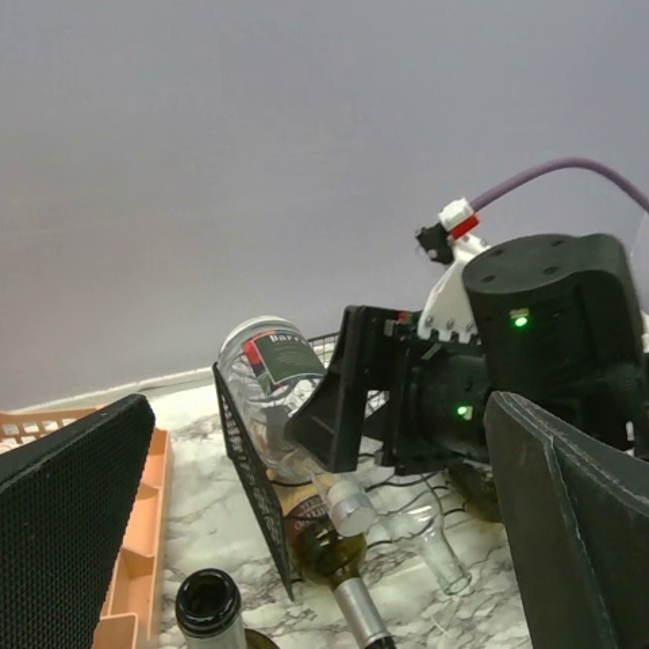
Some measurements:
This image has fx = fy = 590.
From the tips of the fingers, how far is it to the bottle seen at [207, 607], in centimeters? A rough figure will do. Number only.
17
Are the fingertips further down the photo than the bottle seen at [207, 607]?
no
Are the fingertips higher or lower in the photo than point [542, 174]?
lower
